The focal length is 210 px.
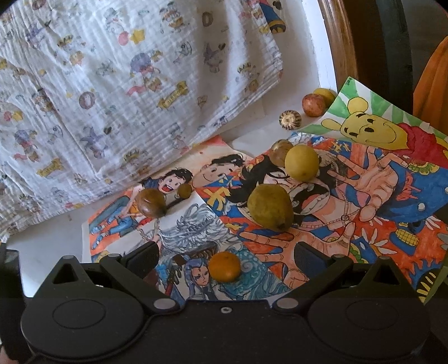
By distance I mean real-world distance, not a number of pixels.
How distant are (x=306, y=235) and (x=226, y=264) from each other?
0.105 meters

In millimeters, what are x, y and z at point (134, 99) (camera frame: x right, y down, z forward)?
(-172, -178, 340)

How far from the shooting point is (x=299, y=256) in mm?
121

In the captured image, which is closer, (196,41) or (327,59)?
(196,41)

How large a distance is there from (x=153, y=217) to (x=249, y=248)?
17.6 cm

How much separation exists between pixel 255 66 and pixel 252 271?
0.413m

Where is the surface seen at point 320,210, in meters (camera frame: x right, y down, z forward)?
(0.128, 0.023, 0.265)

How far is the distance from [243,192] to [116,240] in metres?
0.243

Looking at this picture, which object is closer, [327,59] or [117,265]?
[117,265]

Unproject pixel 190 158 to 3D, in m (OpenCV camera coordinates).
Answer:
(-0.082, -0.080, 0.470)

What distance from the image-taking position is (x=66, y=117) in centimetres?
29.8

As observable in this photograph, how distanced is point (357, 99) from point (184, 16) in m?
0.444

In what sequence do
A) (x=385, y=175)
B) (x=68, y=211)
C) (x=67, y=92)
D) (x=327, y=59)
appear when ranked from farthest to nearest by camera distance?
1. (x=327, y=59)
2. (x=68, y=211)
3. (x=67, y=92)
4. (x=385, y=175)

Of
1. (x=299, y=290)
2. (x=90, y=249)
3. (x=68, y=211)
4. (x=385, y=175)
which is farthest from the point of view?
(x=68, y=211)

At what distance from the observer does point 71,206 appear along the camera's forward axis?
395mm

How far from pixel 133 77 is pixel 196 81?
0.405ft

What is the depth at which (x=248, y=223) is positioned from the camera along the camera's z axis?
11.42 inches

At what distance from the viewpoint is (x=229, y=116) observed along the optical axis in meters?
0.444

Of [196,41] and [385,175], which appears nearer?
[385,175]

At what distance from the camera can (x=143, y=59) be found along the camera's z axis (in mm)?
307

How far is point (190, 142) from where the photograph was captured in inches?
17.47

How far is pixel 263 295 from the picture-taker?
0.203m

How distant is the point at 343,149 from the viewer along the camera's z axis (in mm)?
321
